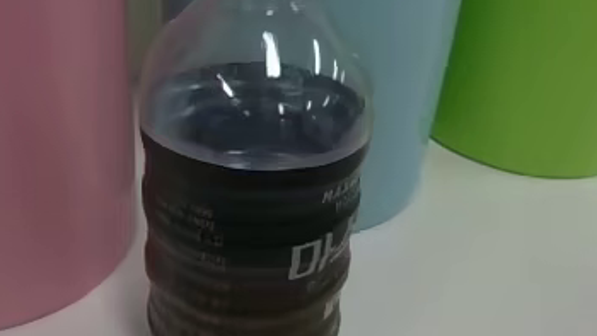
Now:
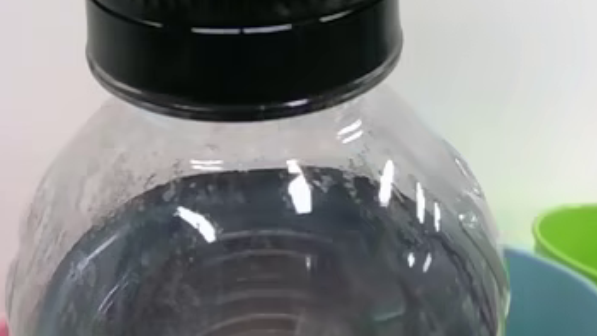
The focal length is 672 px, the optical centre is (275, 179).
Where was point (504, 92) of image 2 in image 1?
out of view
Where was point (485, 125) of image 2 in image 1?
out of view
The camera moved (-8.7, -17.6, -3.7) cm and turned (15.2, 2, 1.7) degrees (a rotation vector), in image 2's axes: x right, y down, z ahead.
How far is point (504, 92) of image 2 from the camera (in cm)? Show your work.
In image 1: out of view, so can't triangulate
Depth by eye ≈ 47.8 cm
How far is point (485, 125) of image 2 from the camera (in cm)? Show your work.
In image 1: out of view, so can't triangulate
Depth by eye ≈ 48.1 cm
